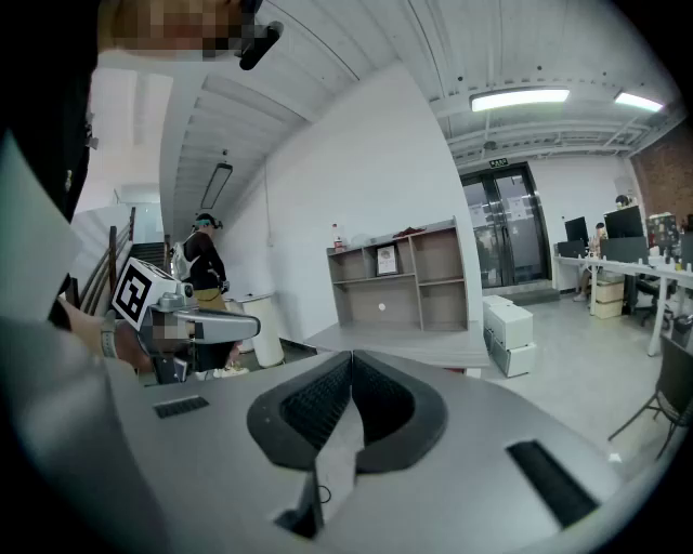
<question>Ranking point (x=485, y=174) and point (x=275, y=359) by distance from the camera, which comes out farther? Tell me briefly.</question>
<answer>Point (x=485, y=174), I'd say.</answer>
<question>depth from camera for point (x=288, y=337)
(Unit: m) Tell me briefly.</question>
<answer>Looks like 1.96m.</answer>
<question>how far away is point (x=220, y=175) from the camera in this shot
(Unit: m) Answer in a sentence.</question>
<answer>It's 1.55m away.</answer>
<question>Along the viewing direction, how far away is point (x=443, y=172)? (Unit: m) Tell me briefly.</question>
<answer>0.82m or so.</answer>
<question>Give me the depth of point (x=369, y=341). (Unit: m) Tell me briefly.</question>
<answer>Depth: 0.90m.</answer>
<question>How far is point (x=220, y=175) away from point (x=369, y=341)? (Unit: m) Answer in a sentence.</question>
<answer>It's about 2.47m.</answer>
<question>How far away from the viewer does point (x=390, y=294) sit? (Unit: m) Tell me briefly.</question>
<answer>1.12m.</answer>
